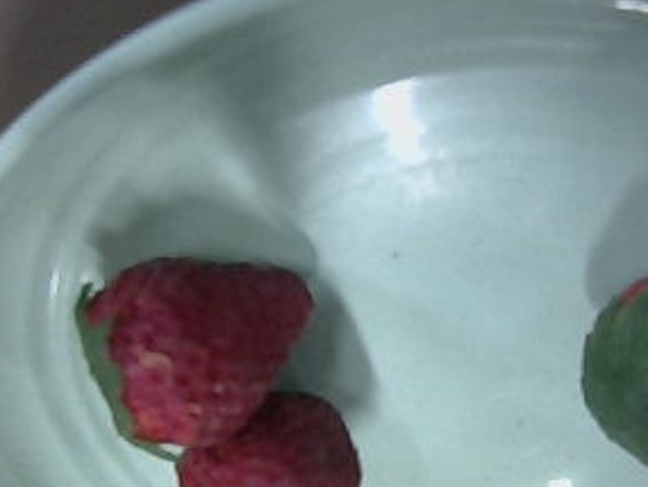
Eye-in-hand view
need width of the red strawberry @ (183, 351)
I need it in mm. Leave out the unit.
31
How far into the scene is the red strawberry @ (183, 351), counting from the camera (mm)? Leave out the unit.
155
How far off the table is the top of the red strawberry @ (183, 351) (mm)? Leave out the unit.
34
